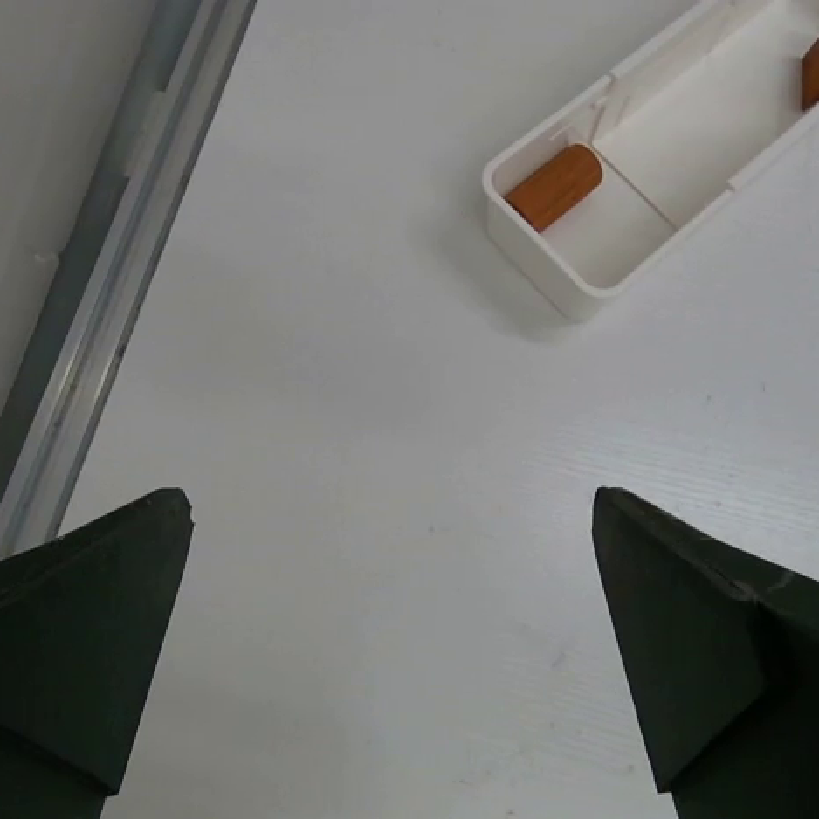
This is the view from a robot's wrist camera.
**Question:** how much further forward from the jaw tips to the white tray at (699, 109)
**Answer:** 14.0 in

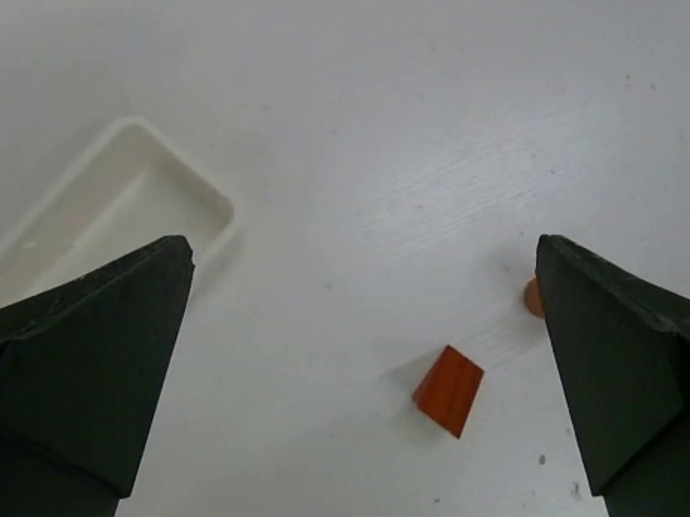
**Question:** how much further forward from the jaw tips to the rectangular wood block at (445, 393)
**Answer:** 1.5 in

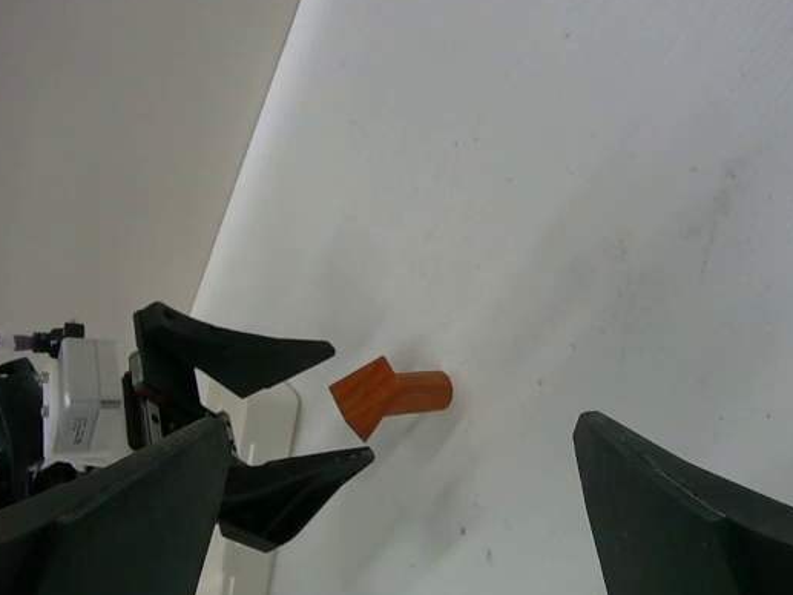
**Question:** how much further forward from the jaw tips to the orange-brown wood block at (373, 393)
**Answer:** 5.8 in

